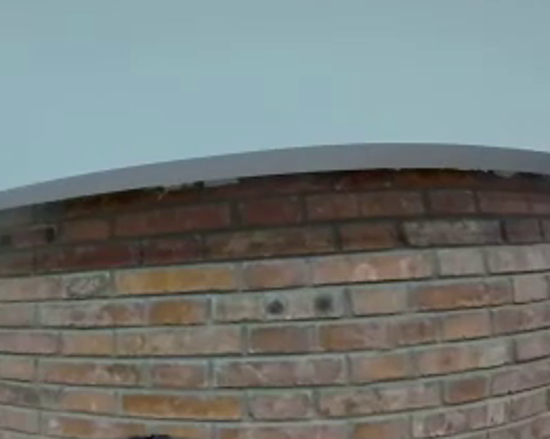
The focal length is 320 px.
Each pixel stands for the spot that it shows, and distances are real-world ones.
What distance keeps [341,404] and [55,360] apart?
21.80 inches

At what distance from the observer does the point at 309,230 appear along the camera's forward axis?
1.975ft

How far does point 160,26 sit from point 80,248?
0.455 metres

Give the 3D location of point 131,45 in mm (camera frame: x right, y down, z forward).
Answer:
(-235, -328, 518)

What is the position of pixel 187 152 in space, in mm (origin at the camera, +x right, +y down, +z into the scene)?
(-125, -103, 467)

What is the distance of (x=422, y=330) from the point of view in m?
0.578

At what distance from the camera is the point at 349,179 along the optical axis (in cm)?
63.6

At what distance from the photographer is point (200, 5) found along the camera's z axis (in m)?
0.556

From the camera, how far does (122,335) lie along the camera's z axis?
0.508 m

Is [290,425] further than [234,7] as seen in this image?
No

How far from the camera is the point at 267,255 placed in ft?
1.904

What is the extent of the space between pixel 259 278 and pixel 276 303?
5.4 centimetres

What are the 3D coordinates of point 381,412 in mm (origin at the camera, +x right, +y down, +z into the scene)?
(211, 331, 528)

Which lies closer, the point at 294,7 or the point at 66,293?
the point at 66,293

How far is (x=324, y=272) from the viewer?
584 mm

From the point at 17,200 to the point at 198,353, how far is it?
458 millimetres

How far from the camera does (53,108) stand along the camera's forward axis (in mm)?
470

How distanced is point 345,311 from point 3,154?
684 mm

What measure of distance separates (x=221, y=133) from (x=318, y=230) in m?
0.247

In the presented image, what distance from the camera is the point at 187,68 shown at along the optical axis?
510mm

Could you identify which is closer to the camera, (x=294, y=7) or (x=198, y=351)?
(x=198, y=351)
